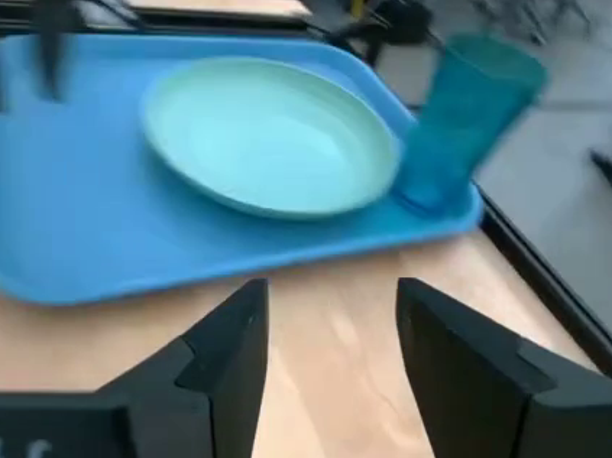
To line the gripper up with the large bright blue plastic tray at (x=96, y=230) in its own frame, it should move 15 centimeters to the left and 8 centimeters down.
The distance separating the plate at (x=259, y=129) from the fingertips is 39 centimeters.
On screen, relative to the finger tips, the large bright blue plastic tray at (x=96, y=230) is higher.
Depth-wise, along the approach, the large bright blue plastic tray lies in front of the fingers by 23 centimeters.
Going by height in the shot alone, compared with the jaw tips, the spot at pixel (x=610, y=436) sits lower.
